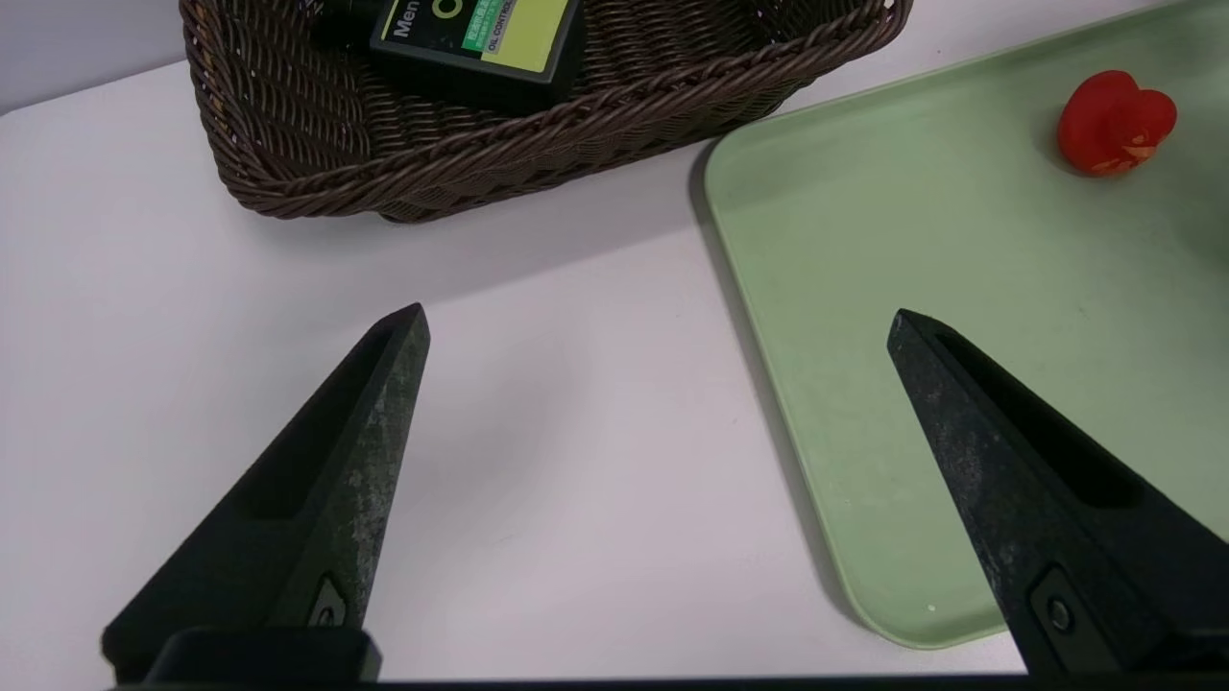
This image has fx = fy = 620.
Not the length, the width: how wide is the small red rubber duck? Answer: Close to 4.7 cm.
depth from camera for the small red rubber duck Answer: Maybe 29.0 cm.
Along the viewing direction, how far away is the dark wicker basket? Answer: About 32.1 cm from the camera.
